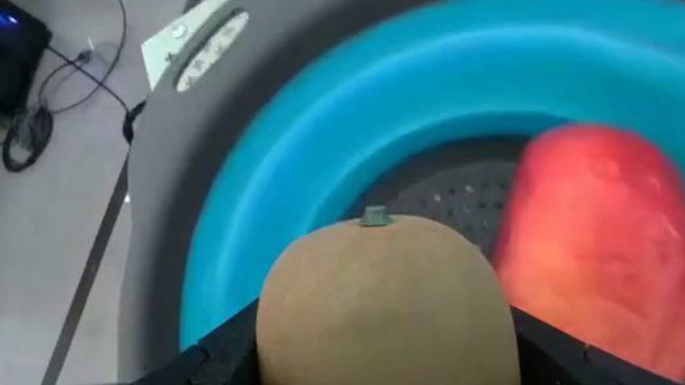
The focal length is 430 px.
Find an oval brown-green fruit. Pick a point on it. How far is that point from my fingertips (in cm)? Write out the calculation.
Where the fingertips would meet: pixel (377, 306), depth ≈ 11.0 cm
Oval brown-green fruit: pixel (385, 338), depth ≈ 7.0 cm
Forward = object depth - fingertip depth = 7.0 - 11.0 = -4.0 cm
Right of the fingertips ≈ -0.2 cm
Down from the fingertips ≈ -0.1 cm
Straight-line distance = sqrt(forward^2 + right^2 + down^2) = sqrt((-4.0)^2 + (-0.2)^2 + (-0.1)^2) = 4.0 cm
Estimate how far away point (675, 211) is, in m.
0.100
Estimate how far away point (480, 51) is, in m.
0.125
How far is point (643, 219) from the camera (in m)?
0.100
